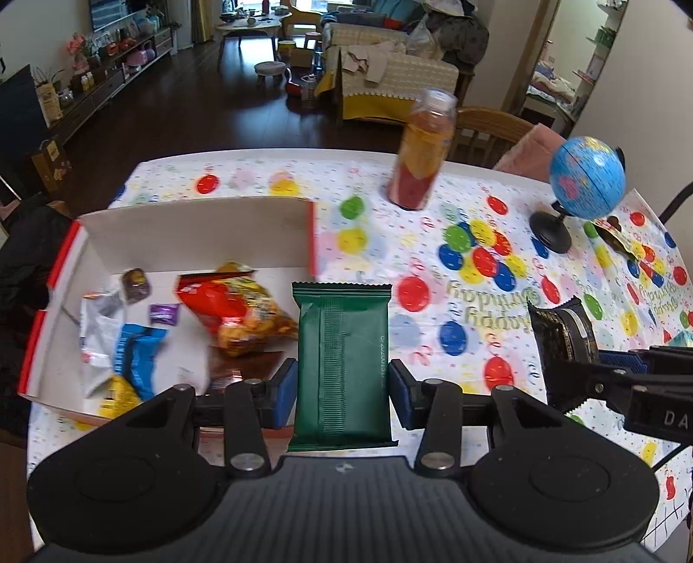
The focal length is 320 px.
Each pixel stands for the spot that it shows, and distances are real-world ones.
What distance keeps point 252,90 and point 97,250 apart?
256.8 cm

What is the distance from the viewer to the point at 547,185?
607mm

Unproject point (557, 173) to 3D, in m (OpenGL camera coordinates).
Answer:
(0.336, 0.180, -0.404)

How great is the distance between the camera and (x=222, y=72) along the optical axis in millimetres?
2502

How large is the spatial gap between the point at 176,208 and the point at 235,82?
2.80m

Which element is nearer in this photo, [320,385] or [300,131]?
[320,385]

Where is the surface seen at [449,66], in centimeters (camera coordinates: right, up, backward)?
(63.3, 131.7, -151.6)

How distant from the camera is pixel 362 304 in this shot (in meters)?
0.16

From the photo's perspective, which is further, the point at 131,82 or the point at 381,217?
the point at 131,82

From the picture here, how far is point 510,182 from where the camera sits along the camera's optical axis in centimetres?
58.0

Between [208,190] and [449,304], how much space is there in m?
0.39

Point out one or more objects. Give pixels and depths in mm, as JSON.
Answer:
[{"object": "table", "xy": [433, 277], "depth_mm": 413}, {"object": "red-and-yellow chip bag", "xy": [238, 312], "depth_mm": 278}, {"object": "juice bottle", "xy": [425, 152], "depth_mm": 396}, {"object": "green wrapped bar", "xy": [341, 364], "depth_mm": 150}, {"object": "small globe", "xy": [587, 178], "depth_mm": 354}, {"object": "red-and-white cardboard box", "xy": [194, 230], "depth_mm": 326}]

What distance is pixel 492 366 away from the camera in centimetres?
35.2

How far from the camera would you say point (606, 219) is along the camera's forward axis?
0.58 meters

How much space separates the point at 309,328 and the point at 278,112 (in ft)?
7.65

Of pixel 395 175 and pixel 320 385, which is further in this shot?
pixel 395 175

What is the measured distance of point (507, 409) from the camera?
76 mm

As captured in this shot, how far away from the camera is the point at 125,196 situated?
0.44 metres
